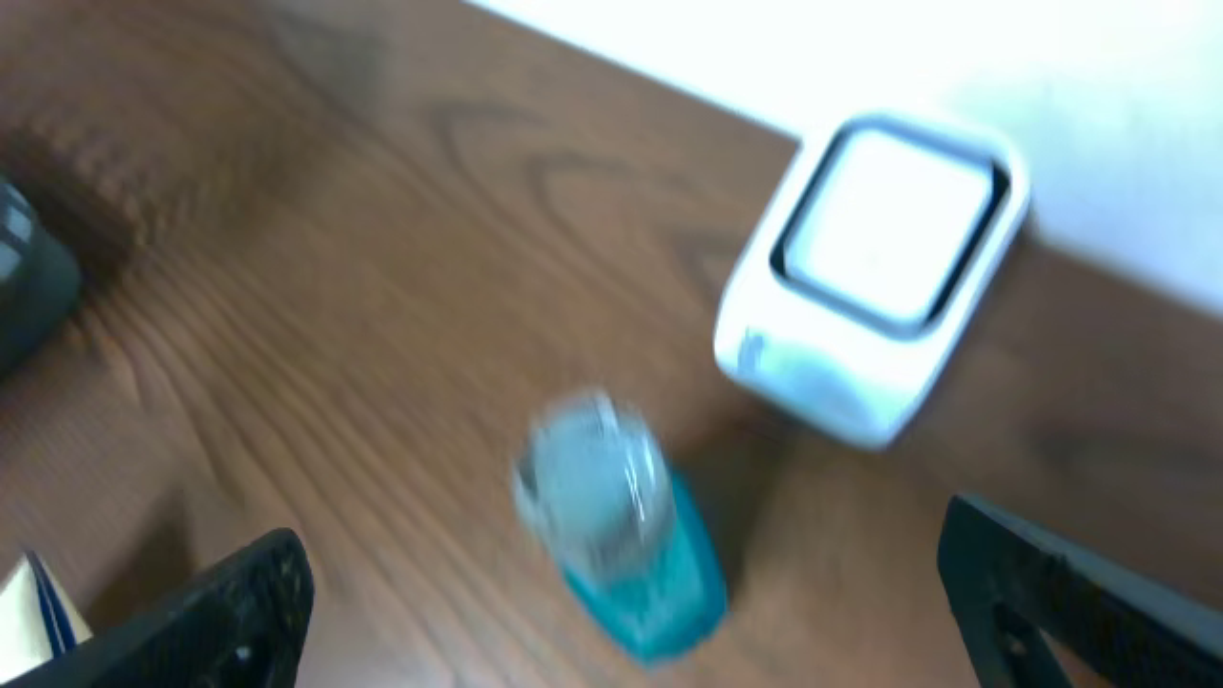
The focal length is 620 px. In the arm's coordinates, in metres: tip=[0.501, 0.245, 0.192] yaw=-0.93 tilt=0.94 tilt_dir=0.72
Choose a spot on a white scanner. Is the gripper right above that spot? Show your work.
White scanner: pixel (870, 270)
Spot straight below the gripper: (652, 643)
Offset right in the picture ≈ 0.093 m
Offset up in the picture ≈ 0.130 m
Picture right, in the arm's axes = (cos(yaw), sin(yaw)) = (cos(-0.93), sin(-0.93)) = (0.598, -0.802)
Picture up, in the arm's axes = (-sin(yaw), cos(yaw)) = (0.802, 0.598)
Move = offset right × picture right + offset up × picture up = 0.093 × (0.598, -0.802) + 0.130 × (0.802, 0.598) = (0.160, 0.003) m
Target = tip + move = (0.501, 0.245) + (0.160, 0.003) = (0.661, 0.248) m
Distance to move = √(0.160² + 0.003²) = 0.160 m
Lined up (within 0.02 m)? 0.160 ≥ 0.02, so no
